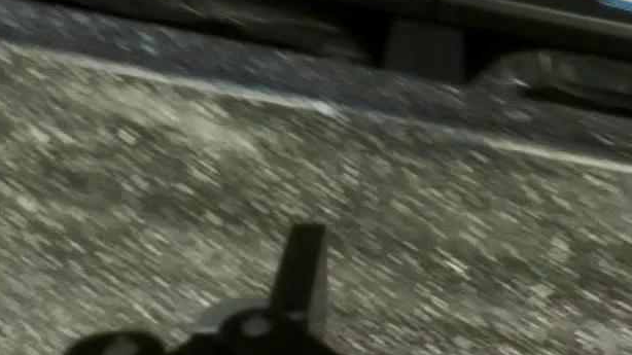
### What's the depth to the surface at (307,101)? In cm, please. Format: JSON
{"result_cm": 24.6}

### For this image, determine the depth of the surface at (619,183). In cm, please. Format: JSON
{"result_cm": 24.2}

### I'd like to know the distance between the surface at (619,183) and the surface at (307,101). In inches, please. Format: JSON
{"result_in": 4.2}

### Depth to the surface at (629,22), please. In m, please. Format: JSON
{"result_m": 0.398}

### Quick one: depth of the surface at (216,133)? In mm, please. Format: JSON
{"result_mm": 256}

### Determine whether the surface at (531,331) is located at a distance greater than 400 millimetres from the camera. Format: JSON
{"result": false}

